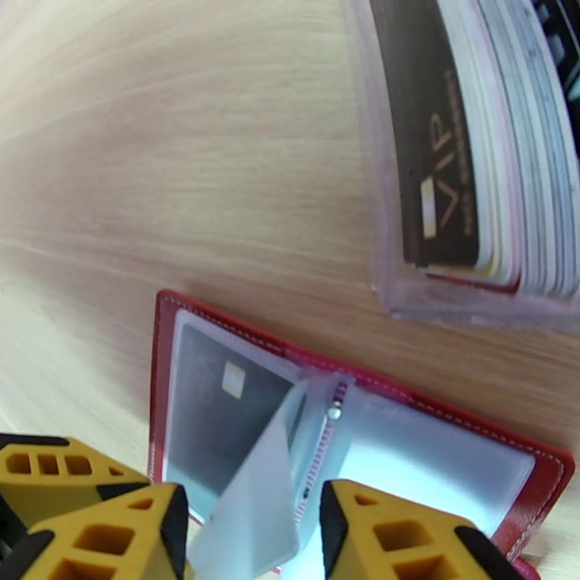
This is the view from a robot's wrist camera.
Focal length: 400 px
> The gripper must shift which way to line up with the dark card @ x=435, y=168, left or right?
right
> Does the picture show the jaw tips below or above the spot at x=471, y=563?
above
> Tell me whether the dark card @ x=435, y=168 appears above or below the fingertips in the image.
above
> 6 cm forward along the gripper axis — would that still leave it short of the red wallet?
no
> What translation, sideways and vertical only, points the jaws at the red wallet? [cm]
right by 0.6, up by 0.1
